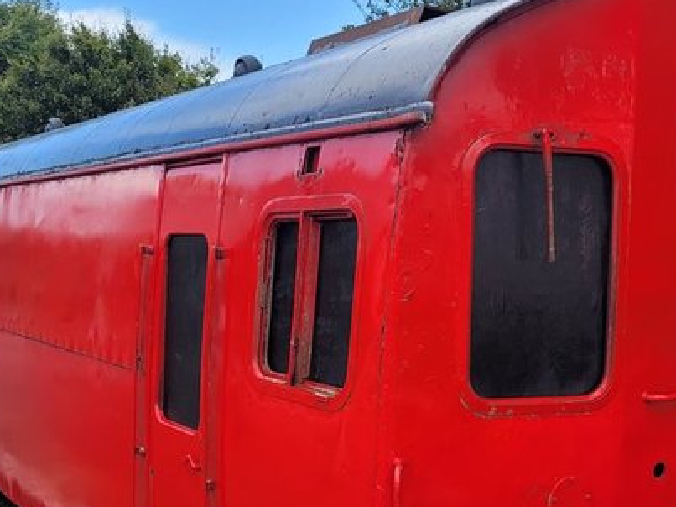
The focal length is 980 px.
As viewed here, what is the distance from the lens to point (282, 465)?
3344 mm

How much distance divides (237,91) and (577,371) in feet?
7.09

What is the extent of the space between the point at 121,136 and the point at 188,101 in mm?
641

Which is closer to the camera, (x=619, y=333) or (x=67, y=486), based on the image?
(x=619, y=333)

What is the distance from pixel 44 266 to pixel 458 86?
396cm

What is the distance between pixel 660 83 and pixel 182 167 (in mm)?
2191

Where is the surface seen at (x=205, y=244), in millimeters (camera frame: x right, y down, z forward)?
(-528, -32, 4095)

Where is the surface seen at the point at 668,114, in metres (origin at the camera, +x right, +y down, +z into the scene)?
(1.06, -0.45, 3.09)

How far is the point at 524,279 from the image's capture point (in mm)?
2998

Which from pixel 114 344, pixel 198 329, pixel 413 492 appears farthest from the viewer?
pixel 114 344

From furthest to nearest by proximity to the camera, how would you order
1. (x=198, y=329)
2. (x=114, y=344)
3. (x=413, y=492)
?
(x=114, y=344) → (x=198, y=329) → (x=413, y=492)

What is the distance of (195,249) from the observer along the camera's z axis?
4.20 meters

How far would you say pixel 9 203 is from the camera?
286 inches

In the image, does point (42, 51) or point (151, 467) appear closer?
point (151, 467)

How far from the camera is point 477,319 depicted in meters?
2.95

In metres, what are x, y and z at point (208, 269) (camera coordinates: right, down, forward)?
(-0.50, 0.07, 3.97)

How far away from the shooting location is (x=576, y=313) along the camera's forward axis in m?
3.05

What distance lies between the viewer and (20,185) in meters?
7.03

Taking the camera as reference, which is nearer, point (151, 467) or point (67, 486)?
point (151, 467)

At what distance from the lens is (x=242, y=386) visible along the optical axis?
3.65 metres

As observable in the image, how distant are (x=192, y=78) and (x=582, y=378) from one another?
29944mm

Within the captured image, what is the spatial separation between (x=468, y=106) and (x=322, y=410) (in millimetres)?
1044

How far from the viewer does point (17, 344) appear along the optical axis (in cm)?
676
